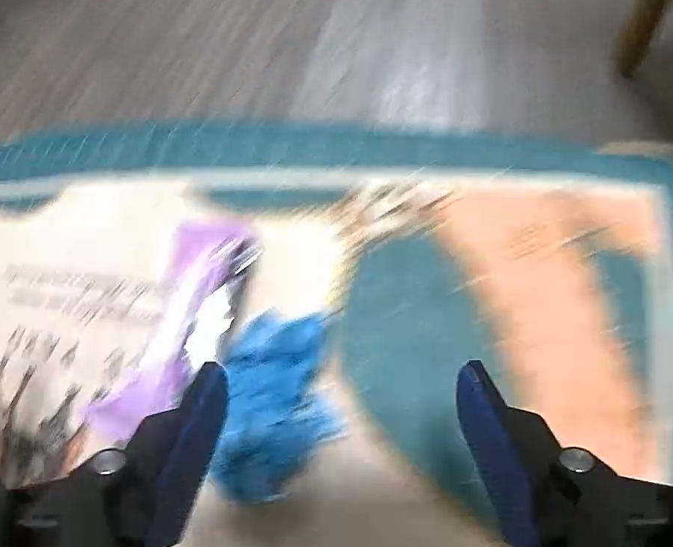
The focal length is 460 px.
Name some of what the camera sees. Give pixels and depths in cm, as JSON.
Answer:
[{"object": "purple tube", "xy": [191, 325], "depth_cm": 18.1}]

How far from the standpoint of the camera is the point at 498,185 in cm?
19.7

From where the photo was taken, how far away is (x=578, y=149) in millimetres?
194

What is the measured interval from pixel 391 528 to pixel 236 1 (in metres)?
0.848

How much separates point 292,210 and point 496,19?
1.821 ft

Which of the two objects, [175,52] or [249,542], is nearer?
[249,542]

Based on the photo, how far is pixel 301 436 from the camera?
16.4 centimetres

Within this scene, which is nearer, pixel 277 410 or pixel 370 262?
pixel 277 410

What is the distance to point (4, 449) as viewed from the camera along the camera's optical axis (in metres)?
0.202

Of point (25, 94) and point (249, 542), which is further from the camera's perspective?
point (25, 94)

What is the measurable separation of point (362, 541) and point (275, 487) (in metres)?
0.040

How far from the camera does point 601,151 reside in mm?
192

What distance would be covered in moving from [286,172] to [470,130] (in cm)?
35.5

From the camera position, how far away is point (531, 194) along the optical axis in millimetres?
191

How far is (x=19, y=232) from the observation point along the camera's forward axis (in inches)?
10.28

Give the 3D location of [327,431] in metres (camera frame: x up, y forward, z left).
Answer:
(-0.063, 0.175, 0.004)

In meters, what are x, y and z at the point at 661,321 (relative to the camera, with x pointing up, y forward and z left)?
(-0.021, 0.155, -0.135)

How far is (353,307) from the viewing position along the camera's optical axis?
19.4cm
